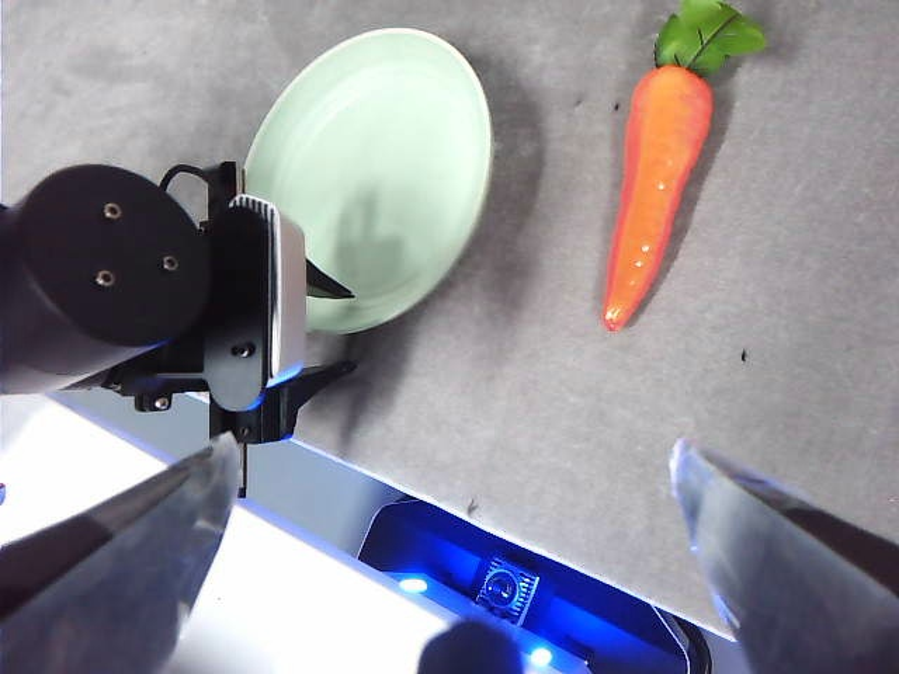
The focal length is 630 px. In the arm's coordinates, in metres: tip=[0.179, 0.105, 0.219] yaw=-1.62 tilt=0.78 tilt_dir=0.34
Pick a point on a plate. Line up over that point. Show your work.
Plate: at (379, 169)
Spot straight below the gripper: (603, 517)
Offset right in the picture: about -0.133 m
Offset up in the picture: about 0.230 m
Picture right, in the arm's axes = (cos(yaw), sin(yaw)) = (cos(-1.62), sin(-1.62)) = (-0.049, -0.999)
Picture up, in the arm's axes = (-sin(yaw), cos(yaw)) = (0.999, -0.049)
Move = offset right * picture right + offset up * picture up = -0.133 * (-0.049, -0.999) + 0.230 * (0.999, -0.049) = (0.236, 0.122) m
Target = tip + move = (0.179, 0.105) + (0.236, 0.122) = (0.415, 0.227) m
Length of the move = sqrt(0.236^2 + 0.122^2) = 0.266 m
Lined up already (within 0.02 m)? 0.266 >= 0.02, so no
